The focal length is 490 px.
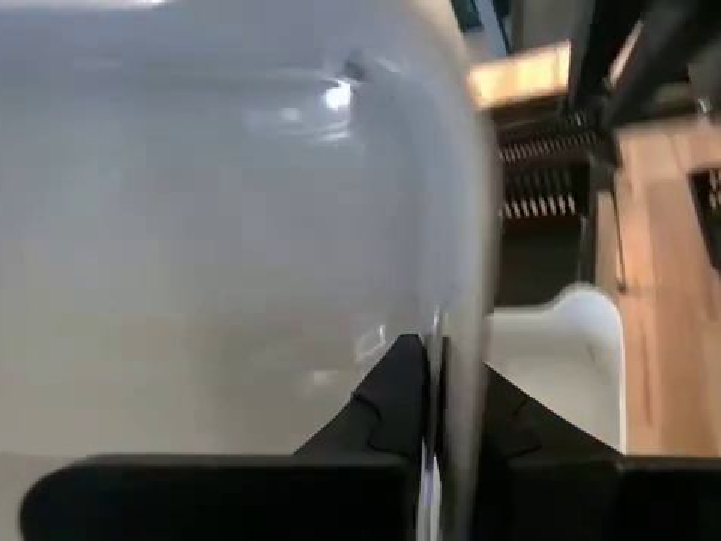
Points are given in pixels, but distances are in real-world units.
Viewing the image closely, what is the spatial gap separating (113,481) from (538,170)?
609mm

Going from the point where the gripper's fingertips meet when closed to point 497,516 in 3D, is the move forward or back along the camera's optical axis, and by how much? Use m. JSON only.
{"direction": "back", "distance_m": 0.047}

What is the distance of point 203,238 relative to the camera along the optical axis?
172 mm

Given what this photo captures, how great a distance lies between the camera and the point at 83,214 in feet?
0.581

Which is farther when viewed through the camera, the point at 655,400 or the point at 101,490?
the point at 655,400

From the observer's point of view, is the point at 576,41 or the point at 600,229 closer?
the point at 576,41

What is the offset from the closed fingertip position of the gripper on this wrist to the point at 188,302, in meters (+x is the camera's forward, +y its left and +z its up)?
(0.066, 0.077, 0.009)

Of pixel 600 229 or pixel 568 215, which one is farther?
pixel 568 215

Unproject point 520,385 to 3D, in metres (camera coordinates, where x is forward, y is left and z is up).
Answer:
(0.311, -0.105, -0.075)

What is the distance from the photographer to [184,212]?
172mm

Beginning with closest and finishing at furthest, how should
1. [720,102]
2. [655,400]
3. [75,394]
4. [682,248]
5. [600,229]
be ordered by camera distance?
[75,394], [600,229], [655,400], [682,248], [720,102]

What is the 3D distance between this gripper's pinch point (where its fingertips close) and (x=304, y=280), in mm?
72

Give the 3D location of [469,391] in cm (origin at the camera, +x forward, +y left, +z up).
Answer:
(7.6, -1.7, -1.9)

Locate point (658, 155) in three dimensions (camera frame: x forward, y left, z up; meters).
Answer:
(0.524, -0.335, 0.129)

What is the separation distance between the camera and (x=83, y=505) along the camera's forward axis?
1.39 inches

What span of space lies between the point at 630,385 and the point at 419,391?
41.9 centimetres

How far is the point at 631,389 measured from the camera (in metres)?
0.414

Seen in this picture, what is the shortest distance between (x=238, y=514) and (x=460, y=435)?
0.161 ft

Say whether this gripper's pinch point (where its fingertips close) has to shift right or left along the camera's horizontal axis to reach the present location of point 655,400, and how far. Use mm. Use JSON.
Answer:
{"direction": "right", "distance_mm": 237}

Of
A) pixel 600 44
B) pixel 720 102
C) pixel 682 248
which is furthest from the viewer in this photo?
pixel 720 102

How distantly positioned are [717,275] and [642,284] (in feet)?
0.207

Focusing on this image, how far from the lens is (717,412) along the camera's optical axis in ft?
1.224

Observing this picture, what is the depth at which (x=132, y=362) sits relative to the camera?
0.178 m

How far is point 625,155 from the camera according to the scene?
0.547 m

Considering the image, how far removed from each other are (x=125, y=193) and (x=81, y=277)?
3.4 centimetres

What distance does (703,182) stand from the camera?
43.6cm
